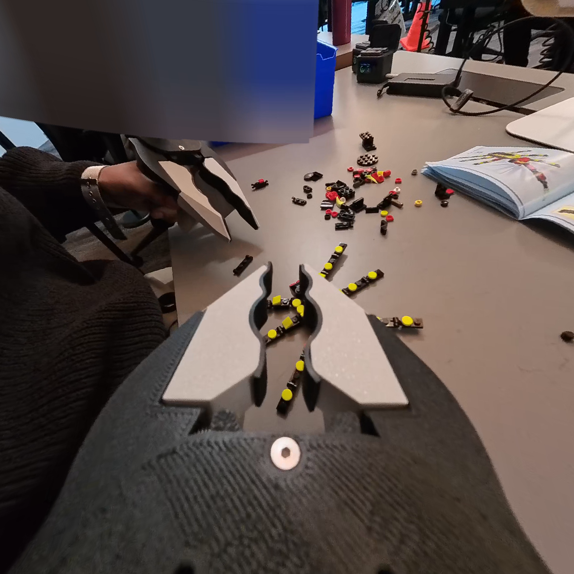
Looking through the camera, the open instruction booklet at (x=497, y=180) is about 10 inches away.
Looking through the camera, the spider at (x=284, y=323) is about 8 inches away.
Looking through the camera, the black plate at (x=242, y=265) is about 11 inches away.
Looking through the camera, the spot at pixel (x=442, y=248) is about 10 inches away.
